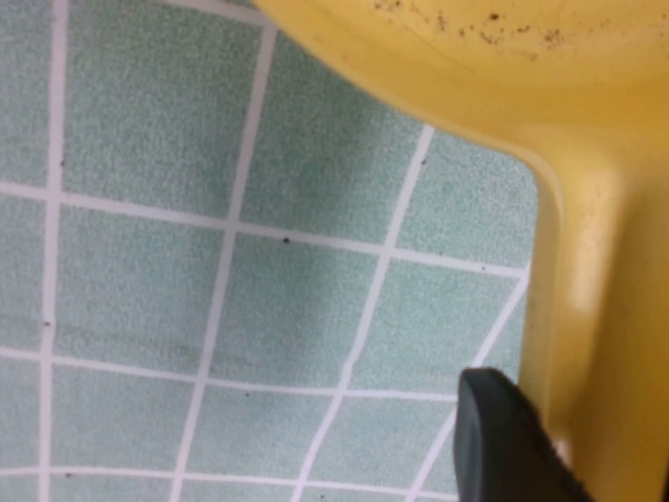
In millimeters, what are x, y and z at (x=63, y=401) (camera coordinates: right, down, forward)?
(-75, 40, 179)

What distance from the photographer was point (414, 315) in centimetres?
17.4

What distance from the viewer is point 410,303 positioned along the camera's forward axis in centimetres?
17.2

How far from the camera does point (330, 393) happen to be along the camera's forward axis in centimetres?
18.9

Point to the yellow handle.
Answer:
(601, 335)

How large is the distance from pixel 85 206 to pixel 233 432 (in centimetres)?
8.6

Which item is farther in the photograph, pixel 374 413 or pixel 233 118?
pixel 374 413

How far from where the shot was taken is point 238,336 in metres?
0.172

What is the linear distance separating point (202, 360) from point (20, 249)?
55 mm

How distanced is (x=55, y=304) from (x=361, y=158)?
8.5 cm

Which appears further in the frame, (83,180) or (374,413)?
(374,413)

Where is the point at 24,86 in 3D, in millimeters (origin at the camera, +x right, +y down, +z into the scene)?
(-61, -35, 128)

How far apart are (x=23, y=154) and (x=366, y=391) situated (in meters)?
0.112

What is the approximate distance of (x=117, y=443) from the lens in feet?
0.629

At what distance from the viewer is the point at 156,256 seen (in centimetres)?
15.4

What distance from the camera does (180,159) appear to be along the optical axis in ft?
0.461

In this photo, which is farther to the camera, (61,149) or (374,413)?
(374,413)

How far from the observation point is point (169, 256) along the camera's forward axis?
155 millimetres
